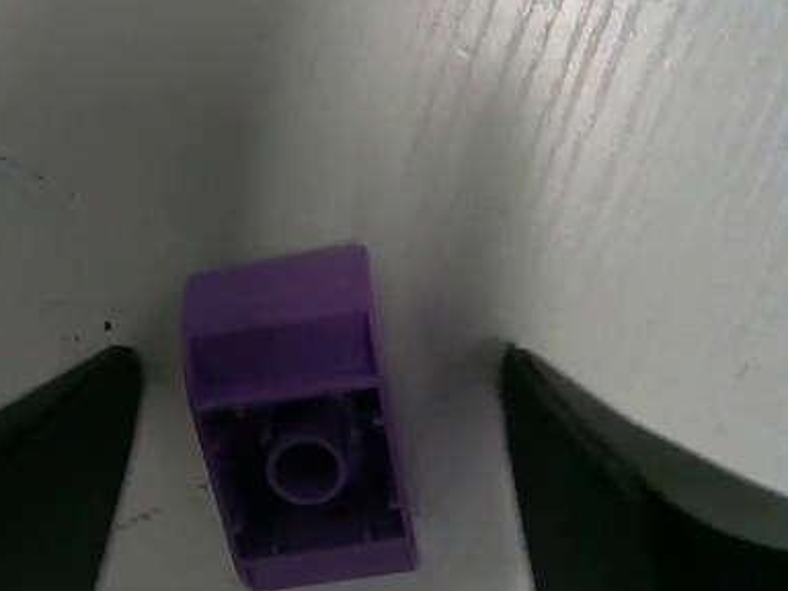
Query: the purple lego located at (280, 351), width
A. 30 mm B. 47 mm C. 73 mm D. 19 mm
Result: A.
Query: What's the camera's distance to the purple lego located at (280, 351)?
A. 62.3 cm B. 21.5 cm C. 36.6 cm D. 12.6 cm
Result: D.
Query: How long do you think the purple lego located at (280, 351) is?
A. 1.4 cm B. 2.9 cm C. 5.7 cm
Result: C.
